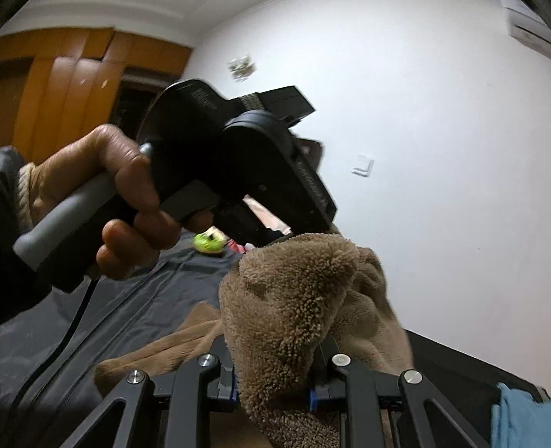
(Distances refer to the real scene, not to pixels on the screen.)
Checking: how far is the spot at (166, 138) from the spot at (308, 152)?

47.5 inches.

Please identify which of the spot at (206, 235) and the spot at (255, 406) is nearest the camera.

The spot at (255, 406).

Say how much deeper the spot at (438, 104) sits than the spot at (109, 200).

27.1 inches.

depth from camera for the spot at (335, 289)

3.0 inches.

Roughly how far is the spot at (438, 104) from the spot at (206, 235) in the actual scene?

43.0 inches.

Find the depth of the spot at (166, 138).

4.6 inches.

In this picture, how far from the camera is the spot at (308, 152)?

49.2 inches.

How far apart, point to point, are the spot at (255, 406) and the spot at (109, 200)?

4.6 inches.

